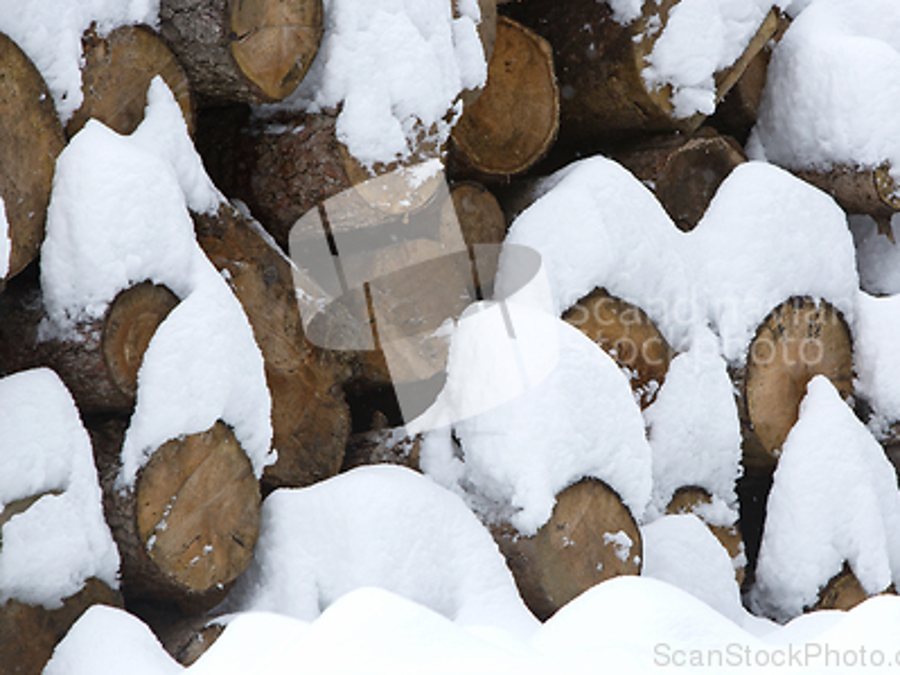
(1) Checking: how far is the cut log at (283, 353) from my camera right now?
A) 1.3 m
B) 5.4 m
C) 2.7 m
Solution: C
